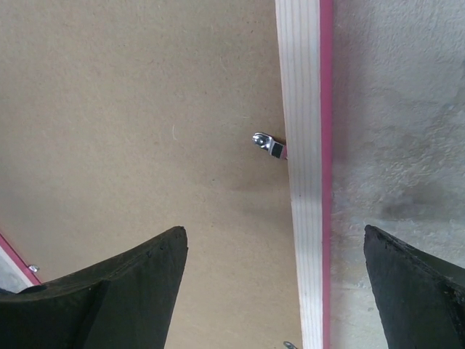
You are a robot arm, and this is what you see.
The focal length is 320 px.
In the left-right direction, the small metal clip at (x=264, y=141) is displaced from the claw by 0.4 centimetres to the left.
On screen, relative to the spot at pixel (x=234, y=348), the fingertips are higher.
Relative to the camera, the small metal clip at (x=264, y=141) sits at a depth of 14.3 centimetres.
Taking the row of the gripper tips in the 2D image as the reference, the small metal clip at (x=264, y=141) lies above it.
